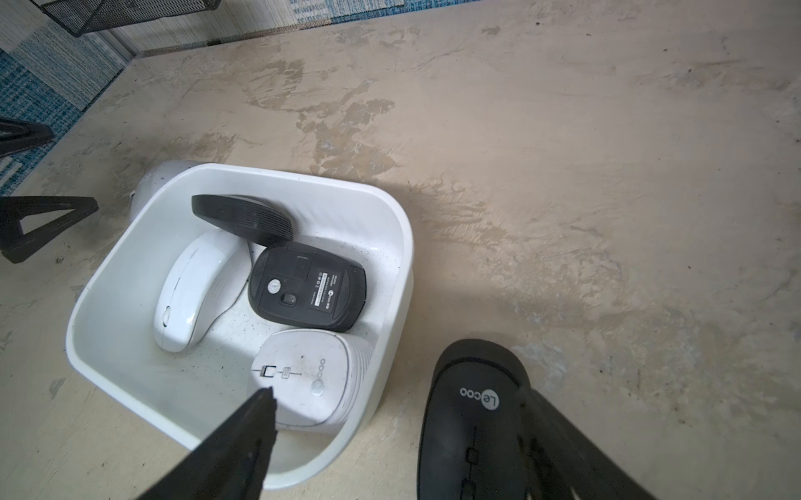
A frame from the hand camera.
Q: How much farther forward along the gripper's pointing direction is the black mouse at pixel (472, 415) than the fingertips in cm? Leave out the unit.
A: 3.7
Q: Which way, and how far, should the hand shift sideways to be centered on the black mouse at pixel (472, 415) in cm? Leave out the unit. Use signs: + is right.
A: 4.1
Q: From the hand camera, give the black mouse at pixel (472, 415)'s vertical offset from the gripper centerline. In cm, please. Leave out the unit. Positive means down.
A: 5.7
